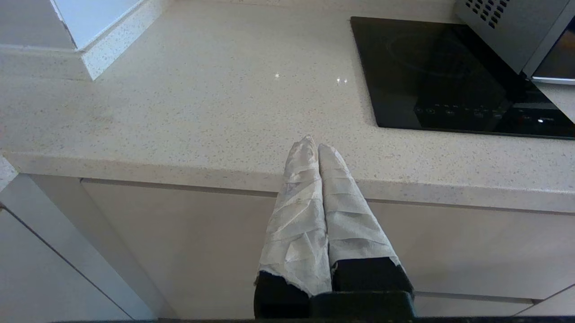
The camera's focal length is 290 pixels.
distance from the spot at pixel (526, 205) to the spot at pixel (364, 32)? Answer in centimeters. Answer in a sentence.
The distance separating the spot at pixel (526, 205) and the spot at pixel (364, 32) is roughly 47.8 centimeters.
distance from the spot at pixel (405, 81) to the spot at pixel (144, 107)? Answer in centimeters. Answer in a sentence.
The distance separating the spot at pixel (405, 81) and the spot at pixel (144, 107) is roughly 44.7 centimeters.
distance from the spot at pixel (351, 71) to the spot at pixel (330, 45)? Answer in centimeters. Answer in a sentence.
The distance separating the spot at pixel (351, 71) and the spot at pixel (330, 45) is roughly 10.5 centimeters.
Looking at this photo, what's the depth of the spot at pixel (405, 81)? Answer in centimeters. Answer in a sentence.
The camera is separated from the spot at pixel (405, 81) by 52.5 centimeters.
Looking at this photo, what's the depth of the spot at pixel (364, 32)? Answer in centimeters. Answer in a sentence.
In camera coordinates, the spot at pixel (364, 32) has a depth of 66.5 centimeters.
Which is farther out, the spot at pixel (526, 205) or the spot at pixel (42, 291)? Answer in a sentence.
Of the two, the spot at pixel (526, 205) and the spot at pixel (42, 291), the farther is the spot at pixel (42, 291).
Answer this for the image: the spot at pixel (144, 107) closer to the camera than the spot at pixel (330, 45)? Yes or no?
yes
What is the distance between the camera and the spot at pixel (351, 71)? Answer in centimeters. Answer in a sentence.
From the lens, the spot at pixel (351, 71) is about 55.2 centimeters away.
